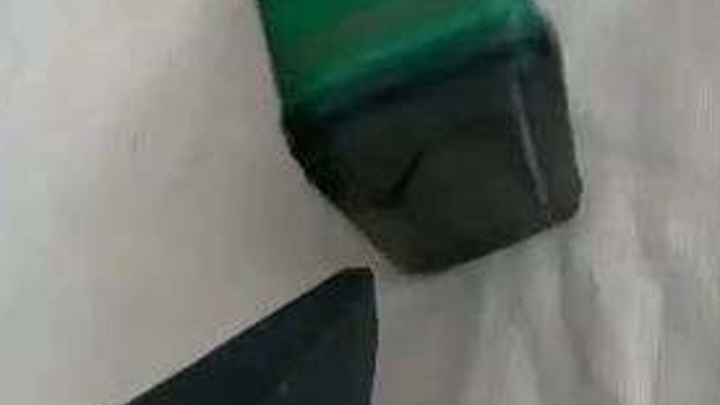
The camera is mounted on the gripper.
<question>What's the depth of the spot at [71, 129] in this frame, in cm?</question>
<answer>approximately 17.6cm</answer>
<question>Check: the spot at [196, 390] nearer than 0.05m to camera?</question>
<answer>no</answer>
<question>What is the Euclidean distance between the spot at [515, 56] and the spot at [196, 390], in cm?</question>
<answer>approximately 4.7cm</answer>
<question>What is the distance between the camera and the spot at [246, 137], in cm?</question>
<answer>approximately 16.2cm</answer>
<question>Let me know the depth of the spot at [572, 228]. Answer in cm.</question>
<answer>approximately 13.5cm</answer>
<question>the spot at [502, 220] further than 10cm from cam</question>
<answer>yes</answer>
